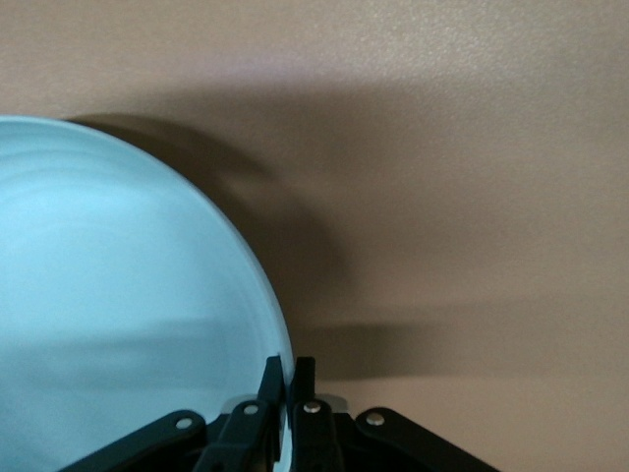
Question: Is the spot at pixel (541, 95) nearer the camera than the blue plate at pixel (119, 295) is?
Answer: Yes.

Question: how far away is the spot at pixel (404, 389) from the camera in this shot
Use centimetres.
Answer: Around 17.5 centimetres.

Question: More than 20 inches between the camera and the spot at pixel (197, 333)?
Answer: No.

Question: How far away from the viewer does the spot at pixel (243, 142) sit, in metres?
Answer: Around 0.144 metres.

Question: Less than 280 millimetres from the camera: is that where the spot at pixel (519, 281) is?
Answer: Yes.

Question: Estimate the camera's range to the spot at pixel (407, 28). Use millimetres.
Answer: Around 125 millimetres.

